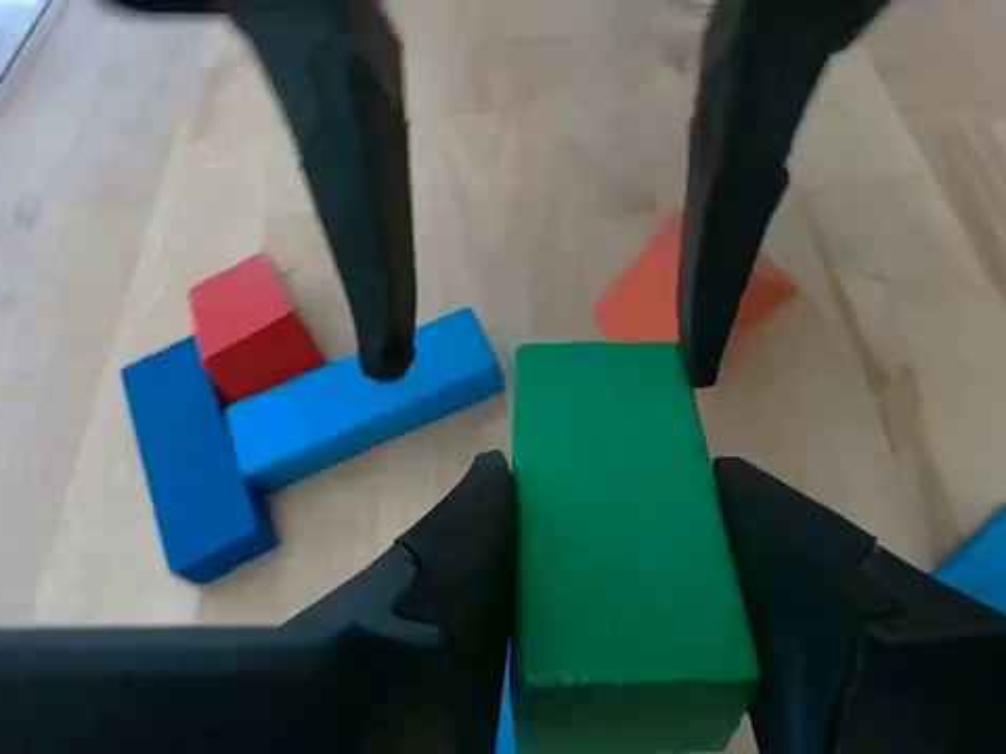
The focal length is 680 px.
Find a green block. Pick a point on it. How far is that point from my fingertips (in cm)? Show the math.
Where the fingertips would meet: at (606, 502), depth ≈ 11.0 cm
Green block: at (633, 658), depth ≈ 7.8 cm
Ahead = object depth - fingertip depth = 7.8 - 11.0 = -3.2 cm
Right of the fingertips ≈ 0.0 cm
Down from the fingertips ≈ 1.3 cm
Straight-line distance = sqrt(ahead^2 + right^2 + down^2) = sqrt((-3.2)^2 + 0.0^2 + 1.3^2) = 3.5 cm
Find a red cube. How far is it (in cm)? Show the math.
Pixel: (252, 336)
Opposite edges: (199, 355), (294, 307)
Span in pixels = sqrt((294 - 199)^2 + (355 - 307)^2) = 106 px
Real span ≈ 3.0 cm
Distance = focal length * real span / span in pixels = 680 * 3.0 / 106 = 19.2 cm
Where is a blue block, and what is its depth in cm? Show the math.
Pixel: (214, 526)
Opposite edges: (146, 482), (231, 445)
Span in pixels = sqrt((231 - 146)^2 + (482 - 445)^2) = 93 px
Real span ≈ 2.4 cm
Distance = focal length * real span / span in pixels = 680 * 2.4 / 93 = 17.5 cm
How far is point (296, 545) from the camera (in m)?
0.184
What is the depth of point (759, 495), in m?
0.089
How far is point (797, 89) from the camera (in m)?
0.098
